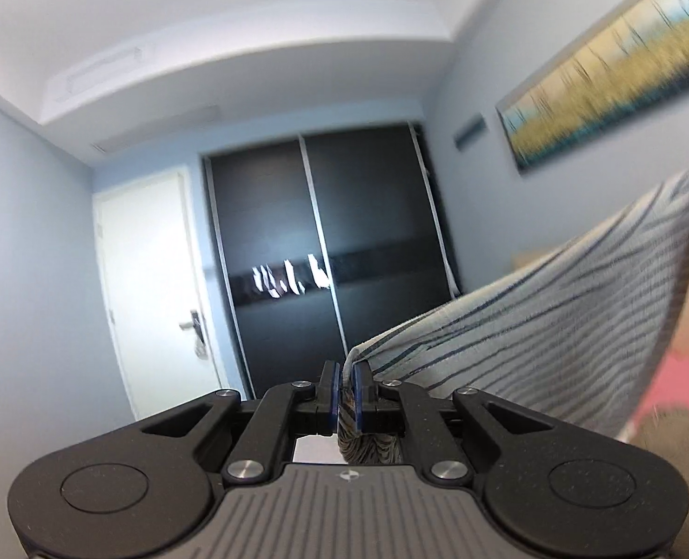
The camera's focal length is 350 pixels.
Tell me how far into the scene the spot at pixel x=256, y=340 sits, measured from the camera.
I'd estimate 239.1 cm.

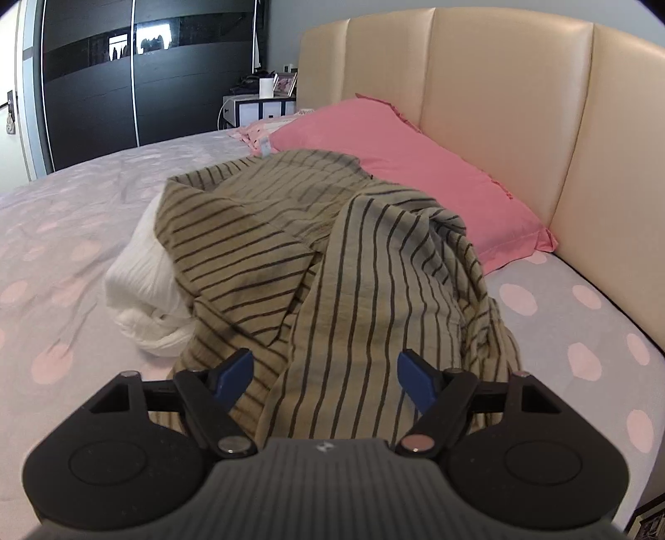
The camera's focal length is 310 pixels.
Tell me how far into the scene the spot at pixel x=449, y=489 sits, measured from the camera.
I'd estimate 4.1 cm.

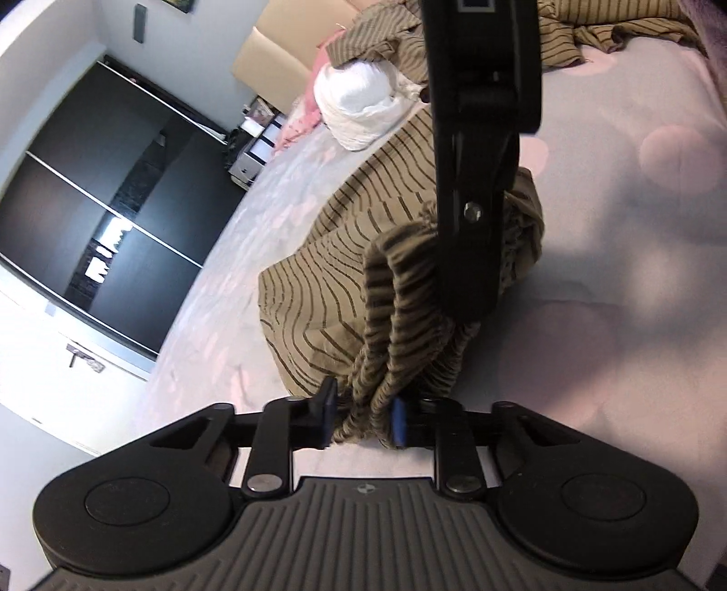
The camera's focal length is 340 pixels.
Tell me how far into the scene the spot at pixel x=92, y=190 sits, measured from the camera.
I'd estimate 170.3 cm.

